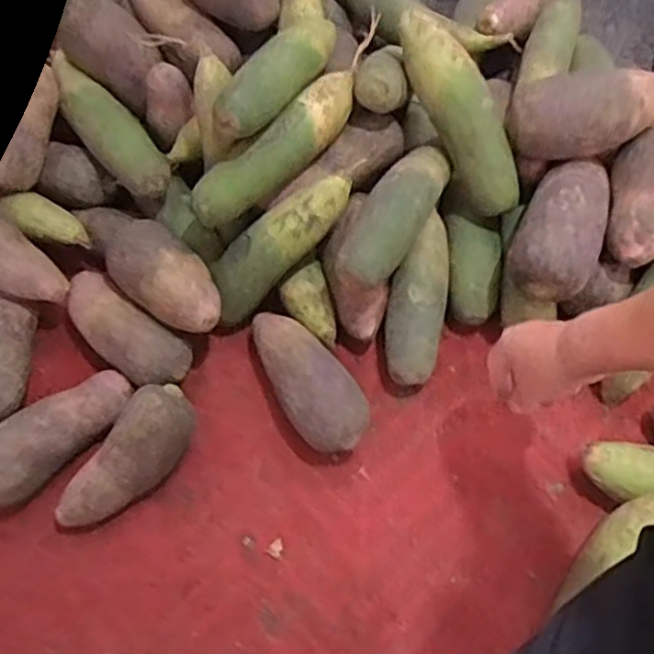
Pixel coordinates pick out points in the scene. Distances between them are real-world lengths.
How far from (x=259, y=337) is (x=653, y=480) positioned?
0.39m

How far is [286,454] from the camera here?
26.73 inches

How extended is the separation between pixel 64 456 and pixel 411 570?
0.34 m

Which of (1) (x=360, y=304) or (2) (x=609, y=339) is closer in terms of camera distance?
(2) (x=609, y=339)

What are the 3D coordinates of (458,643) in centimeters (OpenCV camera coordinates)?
(11.8, 28.2, 60.8)

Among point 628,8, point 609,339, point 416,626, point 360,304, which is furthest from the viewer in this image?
point 628,8

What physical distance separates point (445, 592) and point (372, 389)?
20.4 cm

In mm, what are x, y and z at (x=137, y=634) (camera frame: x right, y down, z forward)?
(-172, 278, 617)

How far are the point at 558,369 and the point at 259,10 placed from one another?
516 mm

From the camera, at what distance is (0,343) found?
648 millimetres

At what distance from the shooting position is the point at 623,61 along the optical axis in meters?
0.89

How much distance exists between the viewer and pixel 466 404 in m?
0.69

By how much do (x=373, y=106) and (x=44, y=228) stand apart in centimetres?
35.2

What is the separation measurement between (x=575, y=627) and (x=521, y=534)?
0.32 metres

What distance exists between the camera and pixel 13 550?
64.4 cm

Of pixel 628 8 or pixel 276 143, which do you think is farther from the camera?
pixel 628 8

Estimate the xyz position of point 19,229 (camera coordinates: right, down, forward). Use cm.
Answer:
(-31.0, -9.9, 68.9)

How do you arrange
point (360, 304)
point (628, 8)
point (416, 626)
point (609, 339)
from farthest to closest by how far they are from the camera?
point (628, 8) > point (360, 304) > point (416, 626) > point (609, 339)

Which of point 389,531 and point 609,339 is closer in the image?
point 609,339

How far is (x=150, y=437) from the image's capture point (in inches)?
24.41

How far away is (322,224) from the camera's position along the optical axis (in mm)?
658

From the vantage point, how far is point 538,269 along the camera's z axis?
61.6 cm

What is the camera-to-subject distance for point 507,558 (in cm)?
63.4
